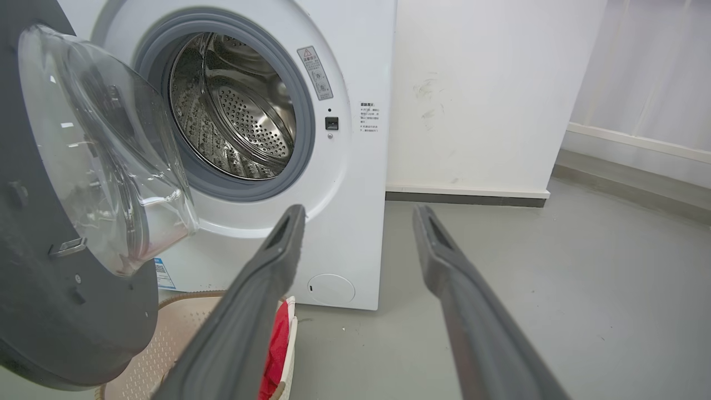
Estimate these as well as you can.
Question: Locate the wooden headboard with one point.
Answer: This photo doesn't show any wooden headboard.

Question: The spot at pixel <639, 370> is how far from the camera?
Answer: Approximately 55.3 centimeters

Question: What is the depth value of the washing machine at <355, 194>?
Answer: Approximately 51.3 centimeters

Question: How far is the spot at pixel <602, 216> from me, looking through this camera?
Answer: Approximately 106.5 centimeters

